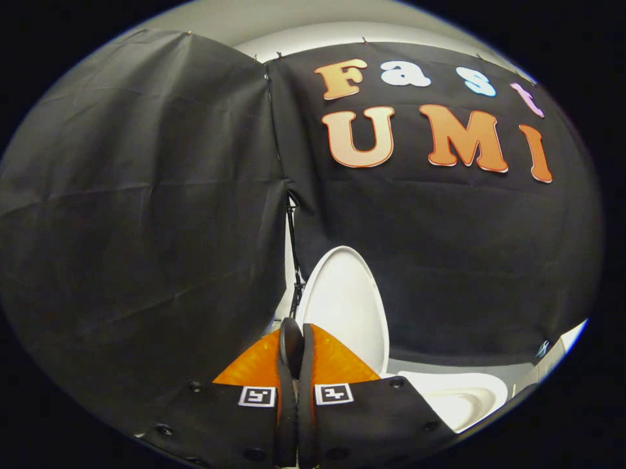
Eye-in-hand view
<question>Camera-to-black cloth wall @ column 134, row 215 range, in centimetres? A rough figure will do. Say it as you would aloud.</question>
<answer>Forty-five centimetres</answer>
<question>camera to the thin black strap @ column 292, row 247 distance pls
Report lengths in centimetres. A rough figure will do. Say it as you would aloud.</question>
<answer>One hundred twenty centimetres</answer>
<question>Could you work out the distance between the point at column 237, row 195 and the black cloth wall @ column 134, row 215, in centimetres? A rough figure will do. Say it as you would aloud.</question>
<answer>Forty-four centimetres</answer>
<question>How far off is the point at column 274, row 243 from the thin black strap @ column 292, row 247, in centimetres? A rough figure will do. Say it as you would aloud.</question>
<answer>Twenty centimetres</answer>
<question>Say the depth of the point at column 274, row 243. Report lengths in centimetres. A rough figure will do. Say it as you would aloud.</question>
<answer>One hundred two centimetres</answer>
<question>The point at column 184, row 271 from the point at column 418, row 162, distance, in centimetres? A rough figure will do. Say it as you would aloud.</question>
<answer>Ninety-eight centimetres</answer>
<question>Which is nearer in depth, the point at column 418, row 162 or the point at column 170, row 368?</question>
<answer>The point at column 170, row 368</answer>
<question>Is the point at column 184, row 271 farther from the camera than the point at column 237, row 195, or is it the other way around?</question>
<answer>The point at column 237, row 195</answer>
